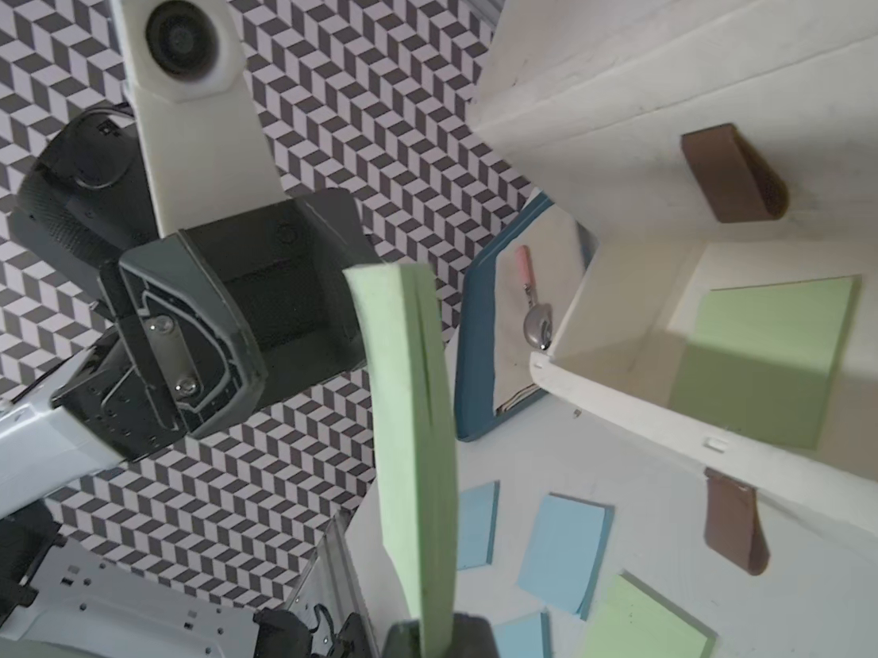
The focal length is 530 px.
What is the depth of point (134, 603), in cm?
44.7
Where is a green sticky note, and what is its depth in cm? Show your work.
Position in the image: (765, 342)
Endpoints: (694, 330), (835, 366)
Size in pixels = sqrt((835 - 694)^2 + (366 - 330)^2) = 146 px
True size: about 6.8 cm
Depth = focal length * true size / size in pixels = 530 * 6.8 / 146 = 24.7 cm
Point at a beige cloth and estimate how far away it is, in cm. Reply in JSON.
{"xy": [548, 236], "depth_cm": 62.7}
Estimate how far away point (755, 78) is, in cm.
13.8
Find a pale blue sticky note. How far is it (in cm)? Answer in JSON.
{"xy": [559, 574], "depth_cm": 40.5}
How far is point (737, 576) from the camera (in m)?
0.301
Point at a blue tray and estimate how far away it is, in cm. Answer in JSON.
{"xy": [474, 342], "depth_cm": 67.7}
